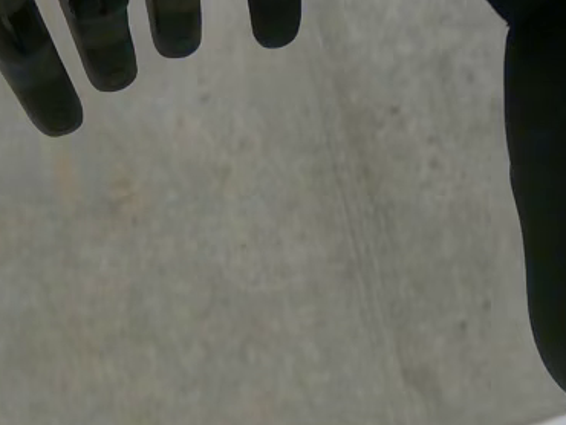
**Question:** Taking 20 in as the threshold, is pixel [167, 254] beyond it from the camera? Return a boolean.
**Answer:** true

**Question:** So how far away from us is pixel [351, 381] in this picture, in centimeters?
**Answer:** 69.9 cm

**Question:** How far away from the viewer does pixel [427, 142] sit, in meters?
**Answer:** 0.723 m

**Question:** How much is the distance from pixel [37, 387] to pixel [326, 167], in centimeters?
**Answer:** 40.5 cm

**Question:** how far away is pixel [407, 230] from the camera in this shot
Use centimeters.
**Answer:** 71.6 cm

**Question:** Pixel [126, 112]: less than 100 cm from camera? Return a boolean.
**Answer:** true

